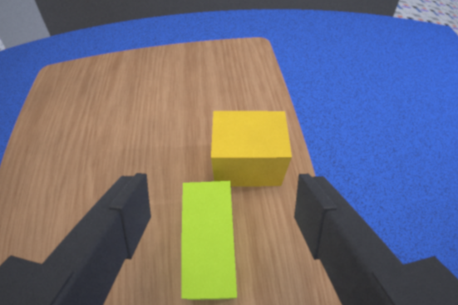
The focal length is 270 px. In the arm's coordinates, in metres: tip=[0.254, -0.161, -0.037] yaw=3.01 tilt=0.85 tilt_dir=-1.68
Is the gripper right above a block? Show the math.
Block: pixel (208, 242)
Going straight down, the gripper lands at: (224, 229)
Gap right in the picture ≈ -0.011 m
Gap up in the picture ≈ -0.010 m
Picture right, in the arm's axes = (cos(yaw), sin(yaw)) = (cos(3.01), sin(3.01)) = (-0.991, 0.131)
Picture up, in the arm's axes = (-sin(yaw), cos(yaw)) = (-0.131, -0.991)
Move = gap right × picture right + gap up × picture up = -0.011 × (-0.991, 0.131) + (-0.010) × (-0.131, -0.991) = (0.012, 0.008) m
New position = tip + move = (0.254, -0.161) + (0.012, 0.008) = (0.266, -0.153) m
Length of the move = √(0.012² + 0.008²) = 0.014 m
Lined up (within 0.02 m)? 0.014 < 0.02, so yes
